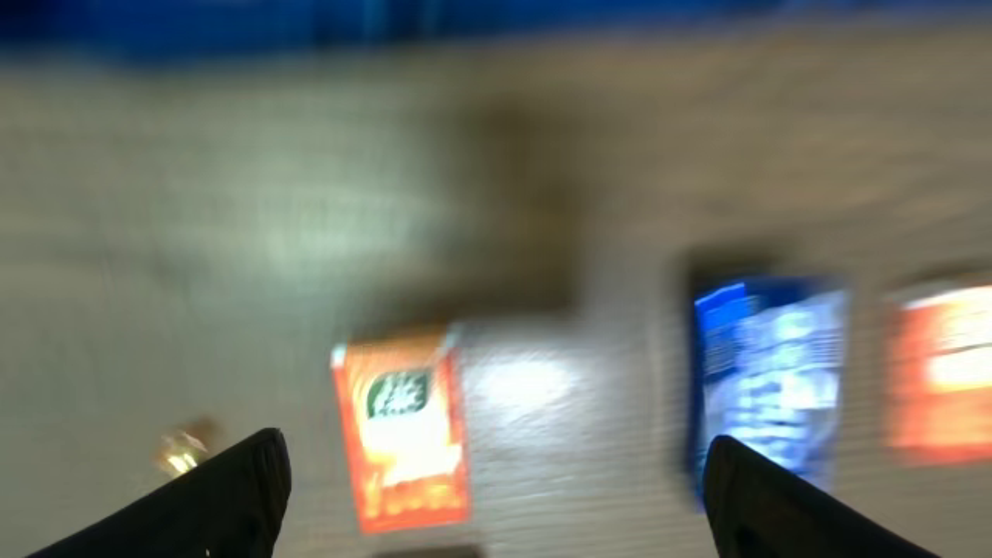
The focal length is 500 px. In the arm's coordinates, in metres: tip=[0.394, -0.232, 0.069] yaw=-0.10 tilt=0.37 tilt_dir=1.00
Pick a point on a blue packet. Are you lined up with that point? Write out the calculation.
Blue packet: at (769, 386)
Spot straight below the gripper: (461, 353)
Gap right in the image: about 0.094 m
Gap up in the image: about -0.006 m
Image right, in the arm's axes = (cos(yaw), sin(yaw)) = (cos(-0.10), sin(-0.10)) = (0.995, -0.100)
Image up, in the arm's axes = (-sin(yaw), cos(yaw)) = (0.100, 0.995)
Move = gap right * image right + gap up * image up = 0.094 * (0.995, -0.100) + (-0.006) * (0.100, 0.995) = (0.093, -0.015) m
Target = tip + move = (0.394, -0.232) + (0.093, -0.015) = (0.487, -0.247) m
Distance to move = sqrt(0.093^2 + (-0.015)^2) = 0.094 m
Lined up (within 0.02 m)? 0.094 >= 0.02, so no
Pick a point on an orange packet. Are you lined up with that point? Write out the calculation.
Orange packet: at (402, 427)
Spot straight below the gripper: (461, 353)
Gap right in the image: about -0.021 m
Gap up in the image: about -0.025 m
Image right, in the arm's axes = (cos(yaw), sin(yaw)) = (cos(-0.10), sin(-0.10)) = (0.995, -0.100)
Image up, in the arm's axes = (-sin(yaw), cos(yaw)) = (0.100, 0.995)
Move = gap right * image right + gap up * image up = -0.021 * (0.995, -0.100) + (-0.025) * (0.100, 0.995) = (-0.023, -0.023) m
Target = tip + move = (0.394, -0.232) + (-0.023, -0.023) = (0.371, -0.255) m
Distance to move = sqrt((-0.023)^2 + (-0.023)^2) = 0.033 m
Lined up (within 0.02 m)? 0.033 >= 0.02, so no
